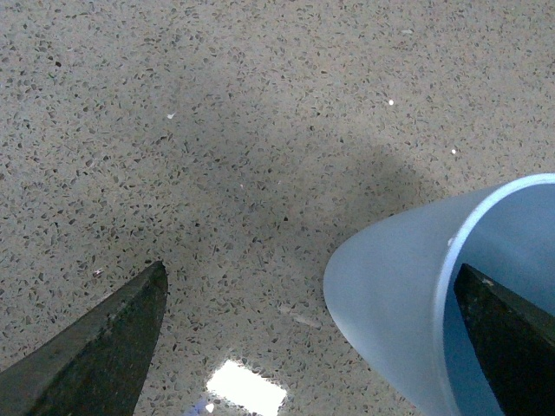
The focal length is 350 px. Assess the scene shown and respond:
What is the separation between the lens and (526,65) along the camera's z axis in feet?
0.782

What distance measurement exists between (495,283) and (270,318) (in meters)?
0.109

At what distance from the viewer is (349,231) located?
0.190 metres

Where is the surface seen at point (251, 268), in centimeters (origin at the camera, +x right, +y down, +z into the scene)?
(-1.3, 2.8, 17.4)

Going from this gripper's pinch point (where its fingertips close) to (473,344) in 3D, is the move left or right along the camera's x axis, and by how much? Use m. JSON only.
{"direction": "right", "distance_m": 0.045}

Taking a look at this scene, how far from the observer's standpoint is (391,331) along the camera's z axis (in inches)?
3.79

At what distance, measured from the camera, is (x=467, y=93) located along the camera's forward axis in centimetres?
22.2

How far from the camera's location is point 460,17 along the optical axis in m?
0.229

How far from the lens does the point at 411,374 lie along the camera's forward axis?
0.088 metres

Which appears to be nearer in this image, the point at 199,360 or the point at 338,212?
the point at 199,360

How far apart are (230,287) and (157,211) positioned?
51mm

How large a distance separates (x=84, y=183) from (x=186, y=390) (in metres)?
0.108

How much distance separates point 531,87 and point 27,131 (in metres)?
0.305

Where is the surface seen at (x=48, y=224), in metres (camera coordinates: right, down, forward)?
(-0.103, 0.005, 0.154)

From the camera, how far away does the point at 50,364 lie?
0.204 ft

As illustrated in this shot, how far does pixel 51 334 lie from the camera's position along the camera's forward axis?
150 mm

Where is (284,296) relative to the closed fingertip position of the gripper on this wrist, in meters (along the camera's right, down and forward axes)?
(-0.005, 0.021, 0.075)

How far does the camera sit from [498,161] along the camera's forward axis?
0.222 meters

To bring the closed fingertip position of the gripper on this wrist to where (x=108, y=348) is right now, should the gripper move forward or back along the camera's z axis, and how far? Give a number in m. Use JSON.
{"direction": "back", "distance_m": 0.030}

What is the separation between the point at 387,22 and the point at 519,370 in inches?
8.09

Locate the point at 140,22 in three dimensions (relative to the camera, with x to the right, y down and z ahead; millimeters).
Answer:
(-70, -97, 175)

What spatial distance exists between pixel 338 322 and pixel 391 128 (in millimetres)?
117

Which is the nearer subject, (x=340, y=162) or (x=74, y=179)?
(x=74, y=179)

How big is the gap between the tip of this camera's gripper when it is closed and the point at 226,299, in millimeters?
78
